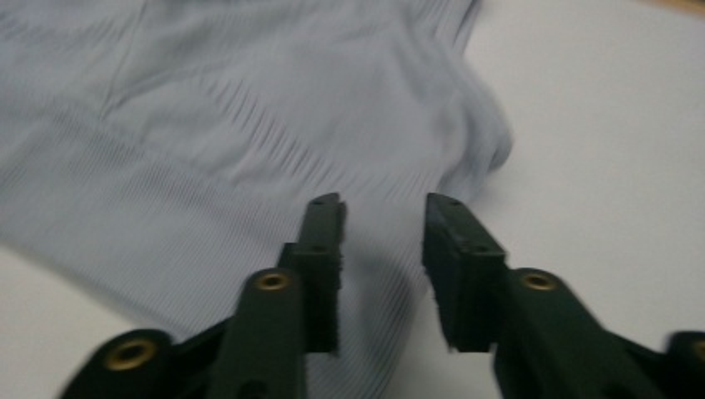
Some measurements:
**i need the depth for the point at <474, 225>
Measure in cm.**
8.3 centimetres

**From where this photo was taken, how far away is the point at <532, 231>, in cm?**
16.5 centimetres

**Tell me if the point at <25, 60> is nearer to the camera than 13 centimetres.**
No

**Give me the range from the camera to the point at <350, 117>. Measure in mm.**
193 millimetres

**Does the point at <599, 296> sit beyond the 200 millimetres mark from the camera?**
No

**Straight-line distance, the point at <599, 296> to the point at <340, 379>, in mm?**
116 millimetres

